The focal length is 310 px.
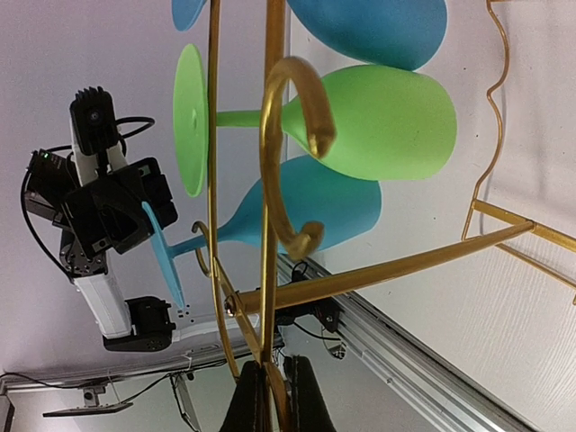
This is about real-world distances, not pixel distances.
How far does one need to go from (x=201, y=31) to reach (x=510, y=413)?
35.89 inches

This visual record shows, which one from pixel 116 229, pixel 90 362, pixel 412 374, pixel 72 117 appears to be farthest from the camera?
pixel 90 362

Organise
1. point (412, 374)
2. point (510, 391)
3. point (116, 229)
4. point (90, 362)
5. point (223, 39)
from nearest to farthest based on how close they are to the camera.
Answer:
point (116, 229), point (510, 391), point (412, 374), point (223, 39), point (90, 362)

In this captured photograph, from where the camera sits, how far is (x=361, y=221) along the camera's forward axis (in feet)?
0.745

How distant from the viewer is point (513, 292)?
0.293 meters

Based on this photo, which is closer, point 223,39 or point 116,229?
point 116,229

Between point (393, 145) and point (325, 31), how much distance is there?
7.9cm

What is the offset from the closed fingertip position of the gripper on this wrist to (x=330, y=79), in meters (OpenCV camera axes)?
(0.029, -0.131, 0.072)

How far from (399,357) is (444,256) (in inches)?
14.92

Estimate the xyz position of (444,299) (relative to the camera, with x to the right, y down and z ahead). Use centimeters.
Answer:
(23.5, 12.0, 39.6)

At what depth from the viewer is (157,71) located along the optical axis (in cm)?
59.4

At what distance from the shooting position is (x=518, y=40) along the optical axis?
0.237 m

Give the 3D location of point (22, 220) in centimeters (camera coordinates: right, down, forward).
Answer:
(-59.9, 0.8, 54.0)

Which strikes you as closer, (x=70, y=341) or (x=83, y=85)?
(x=83, y=85)

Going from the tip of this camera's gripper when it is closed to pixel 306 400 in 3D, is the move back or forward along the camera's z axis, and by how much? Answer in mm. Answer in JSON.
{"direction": "back", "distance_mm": 25}

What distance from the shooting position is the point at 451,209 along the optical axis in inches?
14.67

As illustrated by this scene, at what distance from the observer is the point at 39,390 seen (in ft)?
1.986

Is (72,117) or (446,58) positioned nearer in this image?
(72,117)

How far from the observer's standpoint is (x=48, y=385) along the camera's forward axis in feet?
2.036

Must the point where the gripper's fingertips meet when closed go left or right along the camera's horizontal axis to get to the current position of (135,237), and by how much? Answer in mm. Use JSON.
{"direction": "left", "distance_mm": 114}

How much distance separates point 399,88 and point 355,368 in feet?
1.967

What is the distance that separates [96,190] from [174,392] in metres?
0.812

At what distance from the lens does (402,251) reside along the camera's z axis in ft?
1.526

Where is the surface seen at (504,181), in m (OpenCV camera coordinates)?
(0.260, -0.041, 0.296)

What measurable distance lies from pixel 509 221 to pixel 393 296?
0.276m

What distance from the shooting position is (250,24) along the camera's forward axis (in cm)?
64.8

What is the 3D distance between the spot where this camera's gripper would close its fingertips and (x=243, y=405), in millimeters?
29
